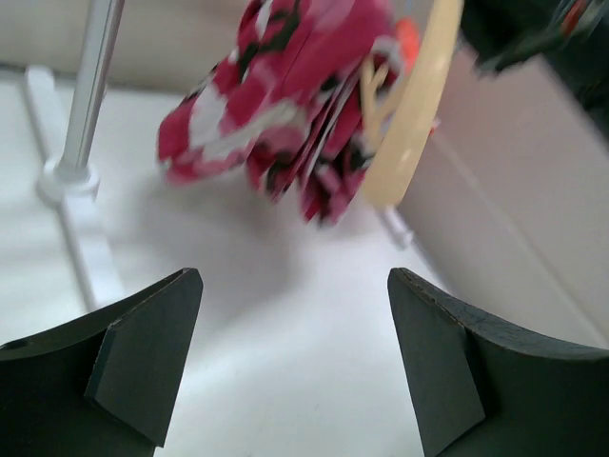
Q: What's the camera's distance to pixel x=286, y=371, in cm?
A: In camera coordinates, pixel x=286, y=371 has a depth of 43.5 cm.
Q: Tell me the depth offset from pixel x=25, y=271 to pixel x=163, y=40. [cm]
A: In this image, pixel x=163, y=40 is behind pixel x=25, y=271 by roughly 23.0 cm.
Q: What distance is pixel x=281, y=263 from the camera at, in cm?
A: From where the picture was taken, pixel x=281, y=263 is about 53.2 cm away.
Q: Determine the distance from pixel x=344, y=179 to pixel x=286, y=371. [cm]
A: Pixel x=286, y=371 lies at a distance from pixel x=344, y=179 of about 23.2 cm.
Q: Which is the more distant of pixel x=537, y=37 and pixel x=344, y=179?
A: When pixel x=537, y=37 and pixel x=344, y=179 are compared by camera distance, the farther is pixel x=344, y=179.
Q: Estimate the distance from the camera to pixel x=23, y=356. [cm]
A: From the viewpoint of this photo, pixel x=23, y=356 is 6.2 cm away.
